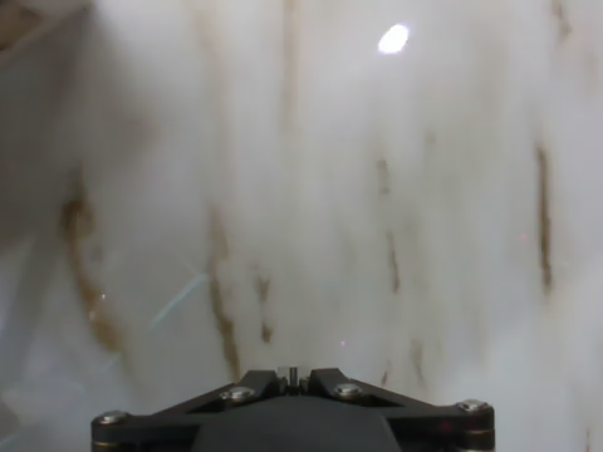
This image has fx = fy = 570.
The spot at (69, 252) sits 32.9 cm from the camera.
In this image, the depth of the spot at (84, 89) is roughly 32.8 cm.
The range from the camera to the spot at (516, 49) is 34.4 cm.
The distance separating the spot at (516, 49) and the spot at (265, 304) is roughly 21.6 cm.
Between the spot at (69, 252) and the spot at (84, 89), the distance is 9.4 cm.
From the viewpoint of this photo, the spot at (476, 188) is 34.4 cm away.
Seen from the camera, the spot at (354, 210) lies at a depth of 34.0 cm.
The distance between the lens and the spot at (260, 266) is 33.7 cm.
